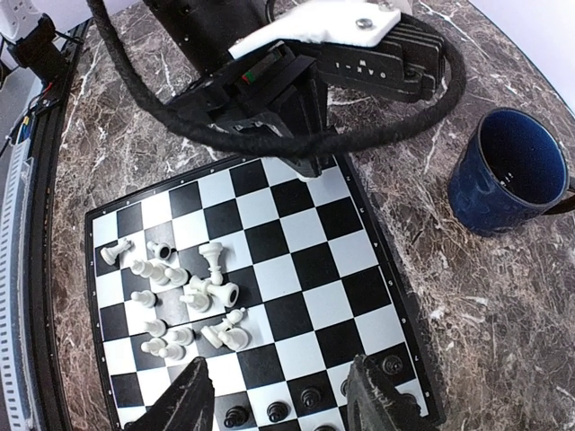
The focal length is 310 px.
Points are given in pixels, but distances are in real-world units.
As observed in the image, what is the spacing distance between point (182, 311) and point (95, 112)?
0.326 metres

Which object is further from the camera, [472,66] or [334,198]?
[472,66]

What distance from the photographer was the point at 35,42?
336 mm

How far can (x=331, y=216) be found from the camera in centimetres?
25.3

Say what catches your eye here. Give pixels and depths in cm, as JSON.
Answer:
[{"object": "black rows", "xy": [274, 411], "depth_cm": 19.7}]

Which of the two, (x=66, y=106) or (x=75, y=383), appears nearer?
(x=75, y=383)

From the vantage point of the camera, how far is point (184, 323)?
0.236 m

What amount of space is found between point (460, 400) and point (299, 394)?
137 mm

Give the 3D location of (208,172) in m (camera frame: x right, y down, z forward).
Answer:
(-0.067, -0.041, 0.285)

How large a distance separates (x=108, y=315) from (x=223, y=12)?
262 mm

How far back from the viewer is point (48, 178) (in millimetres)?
347

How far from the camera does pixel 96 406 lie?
22.9 centimetres

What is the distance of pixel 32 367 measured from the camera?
0.816 feet

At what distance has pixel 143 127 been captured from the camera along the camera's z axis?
1.137 feet

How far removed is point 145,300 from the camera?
237mm

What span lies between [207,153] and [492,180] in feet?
0.871

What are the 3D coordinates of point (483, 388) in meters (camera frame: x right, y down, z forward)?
(0.174, 0.146, 0.193)

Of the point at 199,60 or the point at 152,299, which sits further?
the point at 152,299
